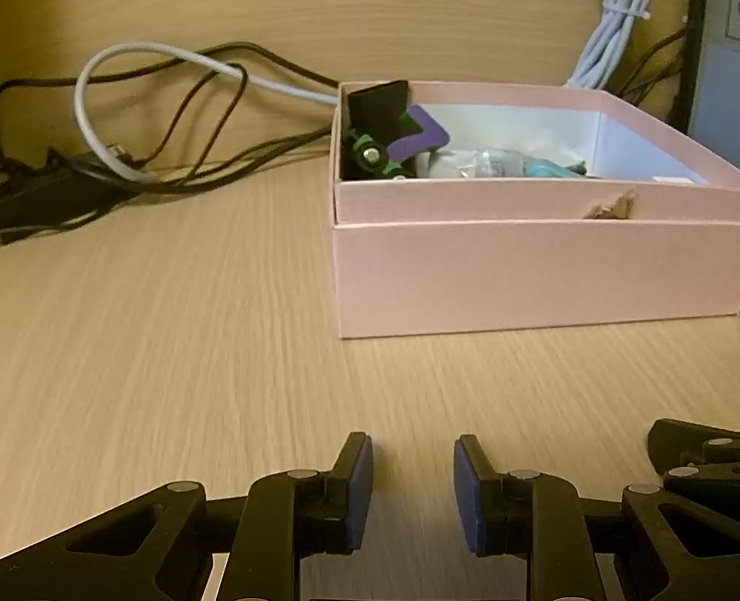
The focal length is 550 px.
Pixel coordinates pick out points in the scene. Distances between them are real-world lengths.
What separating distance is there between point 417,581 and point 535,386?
94 mm

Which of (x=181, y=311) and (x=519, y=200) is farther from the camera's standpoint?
(x=181, y=311)

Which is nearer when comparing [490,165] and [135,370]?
[135,370]

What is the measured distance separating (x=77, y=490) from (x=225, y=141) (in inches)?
12.53

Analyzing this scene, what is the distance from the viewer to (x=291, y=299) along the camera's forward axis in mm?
257

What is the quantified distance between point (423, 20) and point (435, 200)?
0.854 feet

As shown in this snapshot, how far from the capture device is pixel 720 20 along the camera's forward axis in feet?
1.01

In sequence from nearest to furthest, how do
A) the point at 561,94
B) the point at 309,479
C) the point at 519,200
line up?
the point at 309,479 → the point at 519,200 → the point at 561,94

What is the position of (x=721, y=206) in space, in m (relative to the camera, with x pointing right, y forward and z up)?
(0.155, 0.207, 0.044)

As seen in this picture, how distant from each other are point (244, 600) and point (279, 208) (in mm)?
302

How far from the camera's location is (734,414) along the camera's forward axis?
17.9cm

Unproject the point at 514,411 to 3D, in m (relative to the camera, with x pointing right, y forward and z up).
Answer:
(0.052, 0.191, -0.040)

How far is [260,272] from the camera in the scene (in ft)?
0.92

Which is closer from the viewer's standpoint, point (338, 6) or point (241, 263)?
point (241, 263)

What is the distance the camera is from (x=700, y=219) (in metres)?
0.21

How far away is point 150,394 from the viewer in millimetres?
203

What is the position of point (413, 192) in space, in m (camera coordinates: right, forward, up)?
(0.015, 0.197, 0.039)

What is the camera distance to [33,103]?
1.211 ft

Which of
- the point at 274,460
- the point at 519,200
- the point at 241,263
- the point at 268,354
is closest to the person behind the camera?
the point at 274,460

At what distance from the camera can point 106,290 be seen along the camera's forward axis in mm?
270

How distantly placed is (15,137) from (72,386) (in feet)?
0.99

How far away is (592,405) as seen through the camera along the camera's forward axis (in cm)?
19.1

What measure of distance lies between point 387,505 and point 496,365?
3.12 inches
